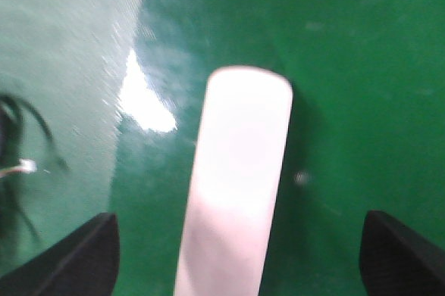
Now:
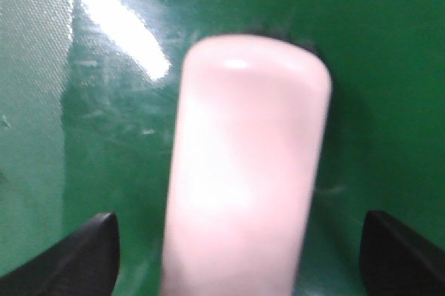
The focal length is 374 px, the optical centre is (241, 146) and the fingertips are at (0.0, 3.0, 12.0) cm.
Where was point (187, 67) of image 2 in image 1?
[209, 87]
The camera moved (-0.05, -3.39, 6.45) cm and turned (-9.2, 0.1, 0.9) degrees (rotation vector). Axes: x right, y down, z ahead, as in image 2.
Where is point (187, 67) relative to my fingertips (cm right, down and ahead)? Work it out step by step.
In image 1: (209, 87)
Lens distortion: small
With the camera's turn undone = (209, 87) rotated by (9.2, -0.1, -0.9) degrees = (206, 24)
Shift in y = 24 − 67 = -43 px
Pixels from centre = 24 − 146 = -122 px
Depth = (focal length × move down − pixels from centre × move ahead) ÷ shift = (374 × (-3.39) − (-122) × 6.45) ÷ (-43) = (-1267.86 − (-786.9)) ÷ (-43) = -480.96 ÷ (-43) = 11.2 cm
Right of the camera = (x − centre x) × depth ÷ focal length = (187 − 241) × 11.2 ÷ 374 = -1.6 cm
Down from the camera = (y − centre y) × depth ÷ focal length = (67 − 146) × 11.2 ÷ 374 = -2.4 cm
Offset = (right, down, depth) − fingertips = (-1.6, -2.4, 11.2) − (0.0, 3.0, 12.0) = (-1.6, -5.4, -0.8) cm
Would the fingertips close on that exact spot? no
